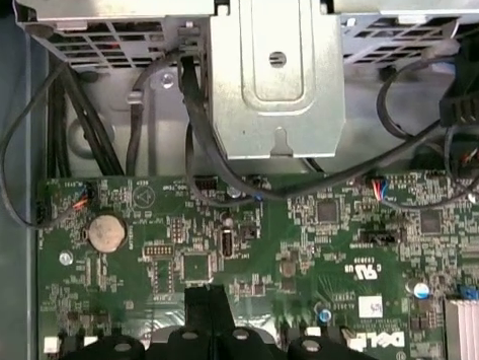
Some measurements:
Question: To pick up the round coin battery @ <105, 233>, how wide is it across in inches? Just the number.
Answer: 0.8

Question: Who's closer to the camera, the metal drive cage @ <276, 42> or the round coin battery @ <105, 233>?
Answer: metal drive cage

